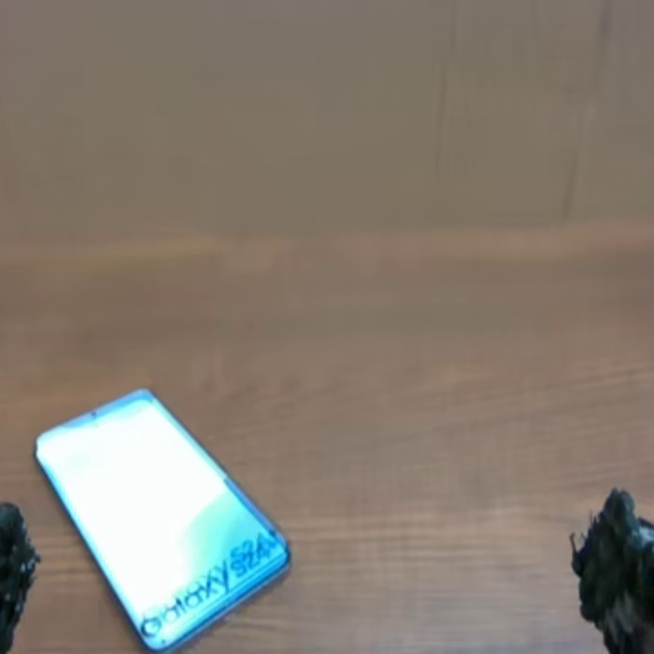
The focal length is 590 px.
Say whether the phone is less than 51 cm from the pincer tips. (yes/no)
yes
